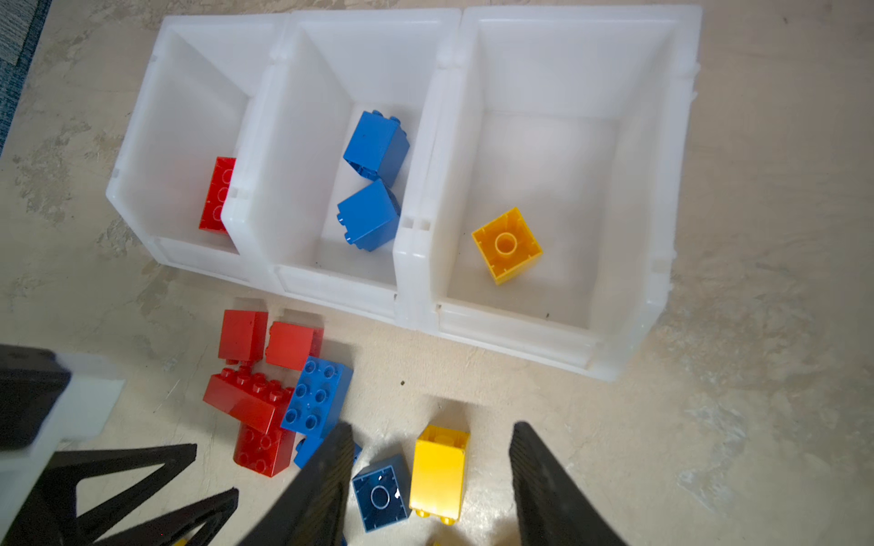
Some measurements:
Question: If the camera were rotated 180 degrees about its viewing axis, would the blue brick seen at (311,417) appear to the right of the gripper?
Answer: yes

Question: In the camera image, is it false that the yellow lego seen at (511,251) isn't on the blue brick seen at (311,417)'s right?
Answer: yes

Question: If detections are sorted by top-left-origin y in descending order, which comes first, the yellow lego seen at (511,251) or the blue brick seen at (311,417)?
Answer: the blue brick

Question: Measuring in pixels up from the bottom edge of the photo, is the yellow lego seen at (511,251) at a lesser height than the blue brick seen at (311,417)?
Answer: no

